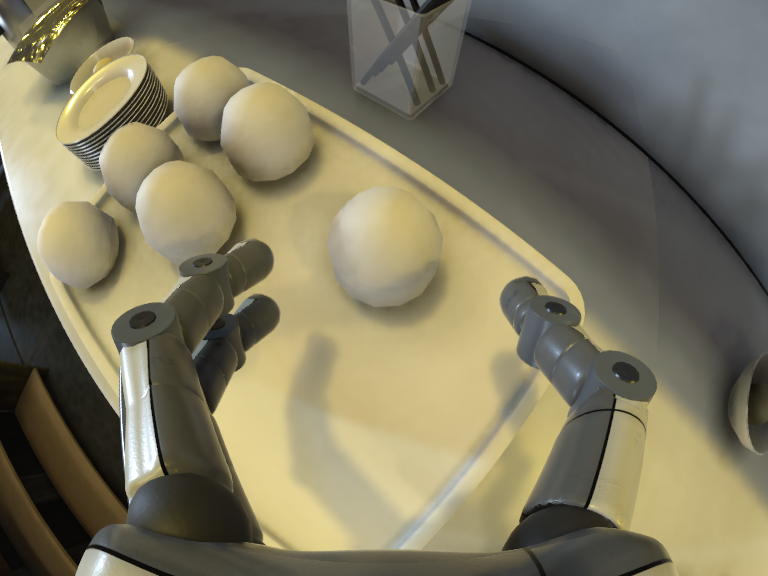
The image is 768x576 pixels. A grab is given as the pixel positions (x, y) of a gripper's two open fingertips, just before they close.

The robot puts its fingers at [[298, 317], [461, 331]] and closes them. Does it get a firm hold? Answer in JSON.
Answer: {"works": false, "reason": "misses"}

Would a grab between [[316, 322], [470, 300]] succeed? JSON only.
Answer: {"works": false, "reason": "slips"}

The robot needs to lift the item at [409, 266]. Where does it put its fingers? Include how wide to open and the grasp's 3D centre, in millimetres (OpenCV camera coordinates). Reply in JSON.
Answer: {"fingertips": [[306, 247], [461, 255]], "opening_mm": 80, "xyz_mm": [0, -19, 176]}

